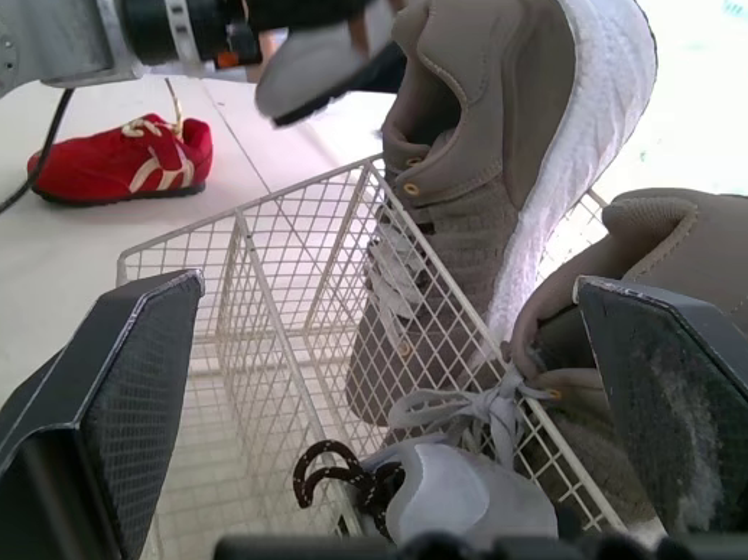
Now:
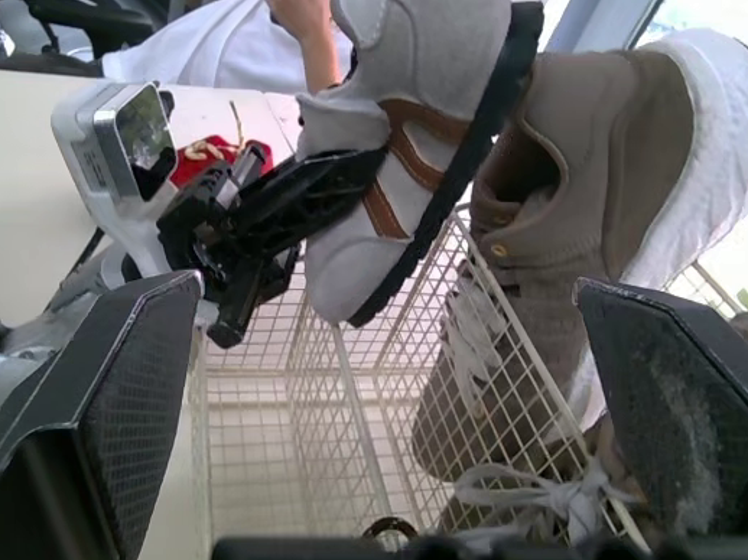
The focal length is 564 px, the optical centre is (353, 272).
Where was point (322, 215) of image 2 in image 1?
moved
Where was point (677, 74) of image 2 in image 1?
[558, 8]
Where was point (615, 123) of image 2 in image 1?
[505, 54]
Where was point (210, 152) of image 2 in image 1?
[147, 129]
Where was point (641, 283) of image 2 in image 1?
[543, 209]
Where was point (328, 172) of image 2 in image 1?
moved
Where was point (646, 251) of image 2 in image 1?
[544, 178]
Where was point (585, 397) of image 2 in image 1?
[502, 325]
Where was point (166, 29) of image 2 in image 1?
hidden
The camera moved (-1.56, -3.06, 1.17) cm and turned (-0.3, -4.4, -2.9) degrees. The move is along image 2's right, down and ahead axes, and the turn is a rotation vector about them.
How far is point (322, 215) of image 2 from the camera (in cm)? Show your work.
In image 1: it moved, so can't triangulate
Depth: about 24.3 cm
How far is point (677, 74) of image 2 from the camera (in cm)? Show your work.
In image 1: (558, 8)
Lens distortion: small
With the camera's turn undone = (558, 8) rotated by (0.3, 4.4, 2.9) degrees = (623, 8)
Disparity in y = 8 - 74 = -66 px
Pixels from centre = 8 - 272 = -264 px
Depth = (focal length * move down - pixels from centre * move ahead) / disparity = (564 * (-3.06) - (-264) * 1.17) / (-66) = (-1725.84 - (-308.88)) / (-66) = -1416.96 / (-66) = 21.5 cm
